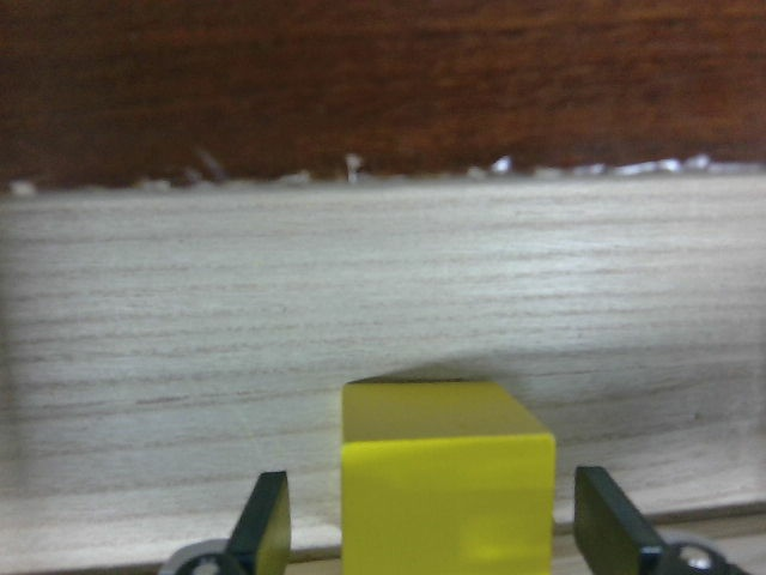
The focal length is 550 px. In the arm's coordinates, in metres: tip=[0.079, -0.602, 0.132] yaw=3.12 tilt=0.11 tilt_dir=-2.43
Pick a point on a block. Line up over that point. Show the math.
Block: pixel (448, 473)
Going straight down, the gripper lands at: (429, 488)
Offset right in the picture ≈ 0.001 m
Offset up in the picture ≈ 0.015 m
Picture right, in the arm's axes = (cos(yaw), sin(yaw)) = (cos(3.12), sin(3.12)) = (-1.000, 0.022)
Picture up, in the arm's axes = (-sin(yaw), cos(yaw)) = (-0.022, -1.000)
Move = offset right × picture right + offset up × picture up = 0.001 × (-1.000, 0.022) + 0.015 × (-0.022, -1.000) = (-0.001, -0.015) m
Target = tip + move = (0.079, -0.602) + (-0.001, -0.015) = (0.078, -0.617) m
Distance to move = √((-0.001)² + (-0.015)²) = 0.015 m
Already lined up (within 0.02 m)? 0.015 < 0.02, so yes
